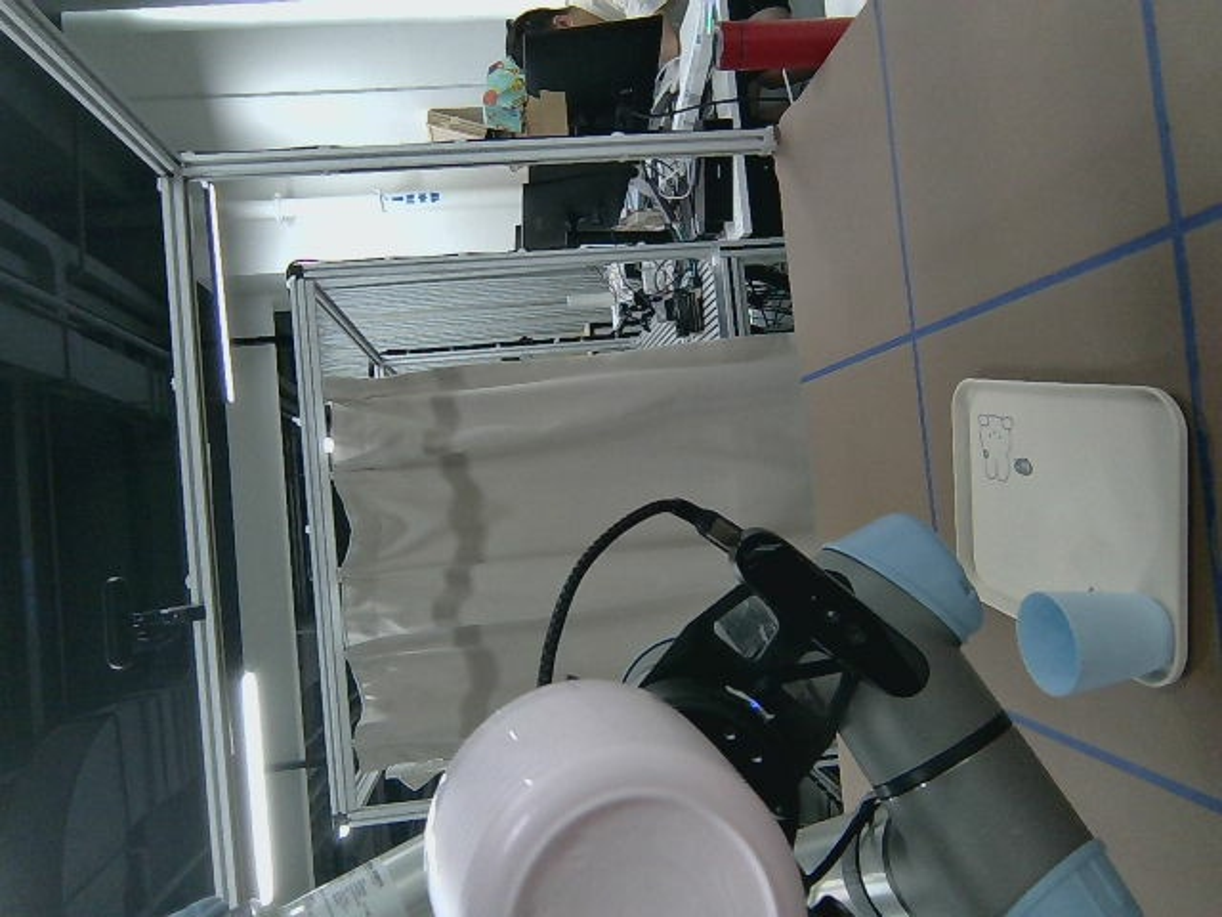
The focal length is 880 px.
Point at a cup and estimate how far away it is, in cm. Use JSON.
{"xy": [1083, 640], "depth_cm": 61.5}
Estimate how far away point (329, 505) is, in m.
1.90
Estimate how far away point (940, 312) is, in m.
0.94
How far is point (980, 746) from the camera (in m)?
0.42
